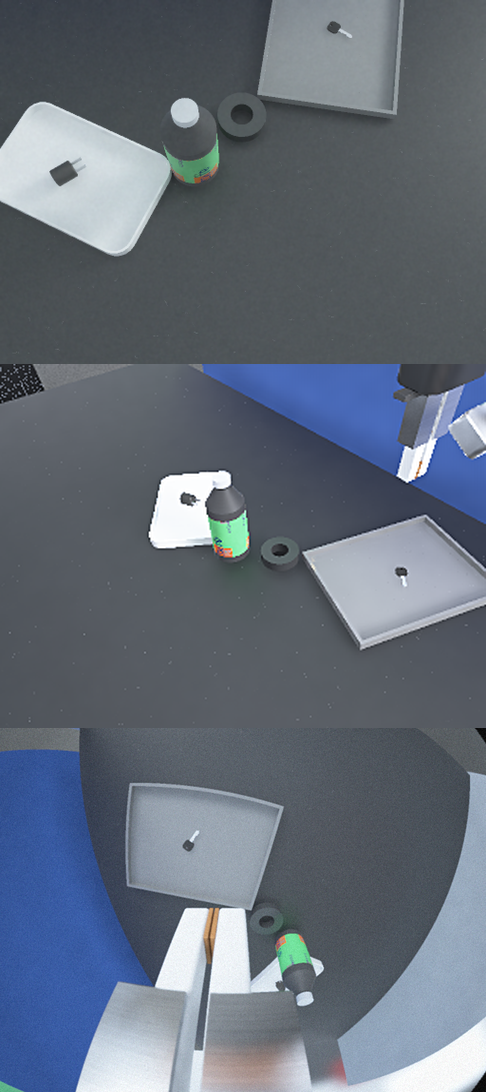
**Question:** What's the as-the-crow-flies distance from the charger at pixel <280, 985> to the bottle at pixel <295, 965>? Tell me briefly.
**Answer:** Just about 0.210 meters.

**Question:** What is the direct line distance between the tray at pixel <215, 851> and the key at pixel <189, 843>? Tell me briefly.
**Answer:** roughly 0.047 meters

**Question:** Depth reading at the key at pixel <189, 843>? Tell me briefly.
**Answer:** About 0.293 meters from the camera.

**Question:** Let me know the depth of the tray at pixel <215, 851>. Tell me briefly.
**Answer:** Roughly 0.307 meters.

